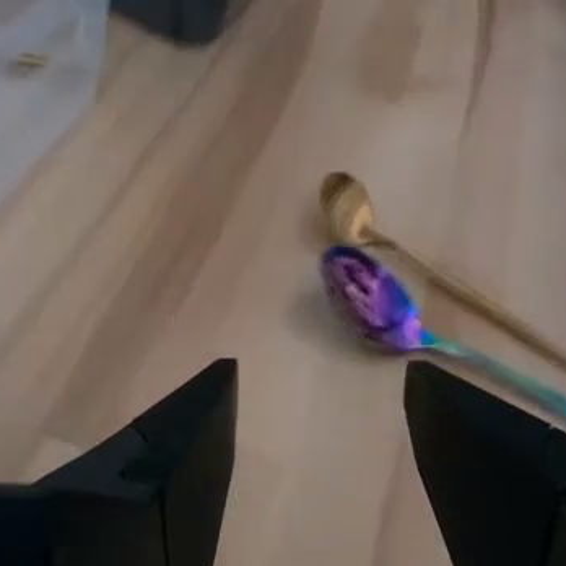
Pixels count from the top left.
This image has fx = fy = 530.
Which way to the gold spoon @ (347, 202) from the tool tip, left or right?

right

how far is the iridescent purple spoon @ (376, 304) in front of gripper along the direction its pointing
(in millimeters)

123 mm

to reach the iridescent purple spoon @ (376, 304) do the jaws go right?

yes

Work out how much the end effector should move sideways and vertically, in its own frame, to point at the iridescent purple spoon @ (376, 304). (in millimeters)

right 32 mm / down 28 mm

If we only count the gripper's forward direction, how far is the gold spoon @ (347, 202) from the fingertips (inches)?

6.6 in

